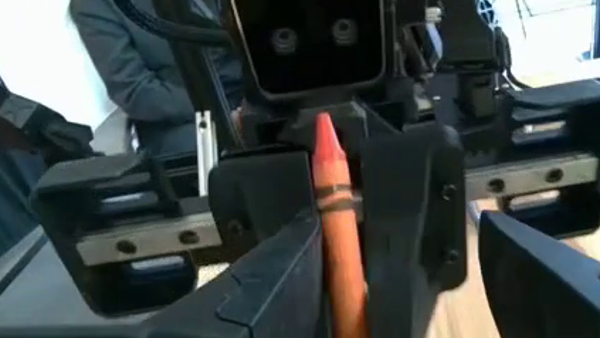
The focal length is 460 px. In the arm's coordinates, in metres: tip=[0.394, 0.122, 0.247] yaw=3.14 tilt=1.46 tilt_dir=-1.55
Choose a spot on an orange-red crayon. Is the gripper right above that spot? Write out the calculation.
Orange-red crayon: at (345, 279)
Where the gripper would land: (412, 245)
Offset right in the image: about -0.016 m
Offset up in the image: about -0.012 m
Image right, in the arm's axes = (cos(yaw), sin(yaw)) = (cos(3.14), sin(3.14)) = (-1.000, 0.002)
Image up, in the arm's axes = (-sin(yaw), cos(yaw)) = (-0.002, -1.000)
Move = offset right * image right + offset up * image up = -0.016 * (-1.000, 0.002) + (-0.012) * (-0.002, -1.000) = (0.016, 0.012) m
New position = tip + move = (0.394, 0.122) + (0.016, 0.012) = (0.410, 0.134) m
Length of the move = sqrt(0.016^2 + 0.012^2) = 0.02000 m
Lined up (within 0.02 m)? 0.02000 >= 0.02, so no
